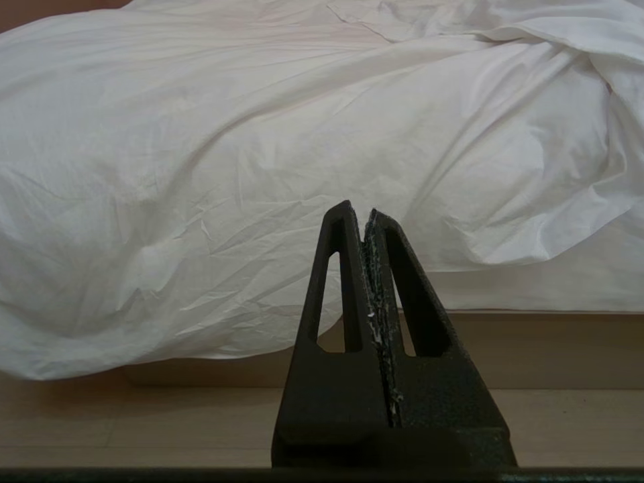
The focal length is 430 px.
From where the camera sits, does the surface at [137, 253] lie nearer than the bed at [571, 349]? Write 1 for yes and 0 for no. 1
